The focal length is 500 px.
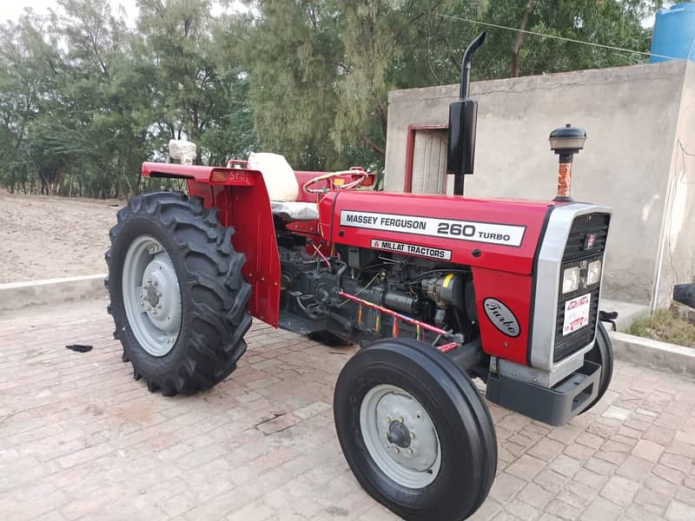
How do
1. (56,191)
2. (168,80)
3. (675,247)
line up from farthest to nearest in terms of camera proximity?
(56,191)
(168,80)
(675,247)

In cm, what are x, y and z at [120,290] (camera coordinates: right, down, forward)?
(-160, 21, 353)

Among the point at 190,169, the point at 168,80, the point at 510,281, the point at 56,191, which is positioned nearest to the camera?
the point at 510,281

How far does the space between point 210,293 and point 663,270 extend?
15.9 ft

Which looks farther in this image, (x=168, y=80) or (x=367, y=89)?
(x=168, y=80)

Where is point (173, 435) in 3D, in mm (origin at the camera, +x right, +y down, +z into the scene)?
(-947, 952, 2715)

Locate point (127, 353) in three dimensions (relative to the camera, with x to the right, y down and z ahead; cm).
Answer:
(-150, 64, 341)

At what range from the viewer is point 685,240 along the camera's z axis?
584 centimetres

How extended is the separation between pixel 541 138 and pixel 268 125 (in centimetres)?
764

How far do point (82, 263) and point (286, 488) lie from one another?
226 inches

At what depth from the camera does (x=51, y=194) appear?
74.8 feet

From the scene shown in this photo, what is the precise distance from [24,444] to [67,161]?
22744 millimetres

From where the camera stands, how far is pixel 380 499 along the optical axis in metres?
2.19

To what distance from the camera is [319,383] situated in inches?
137

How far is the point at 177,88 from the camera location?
19297 mm

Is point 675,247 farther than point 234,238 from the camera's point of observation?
Yes

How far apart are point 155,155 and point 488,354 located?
20.4m

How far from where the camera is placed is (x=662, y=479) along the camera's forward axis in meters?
2.54

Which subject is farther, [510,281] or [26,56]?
[26,56]

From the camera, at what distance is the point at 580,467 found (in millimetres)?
2611

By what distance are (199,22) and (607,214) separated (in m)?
19.7

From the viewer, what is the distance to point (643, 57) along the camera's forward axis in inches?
479

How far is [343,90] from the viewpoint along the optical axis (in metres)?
10.6
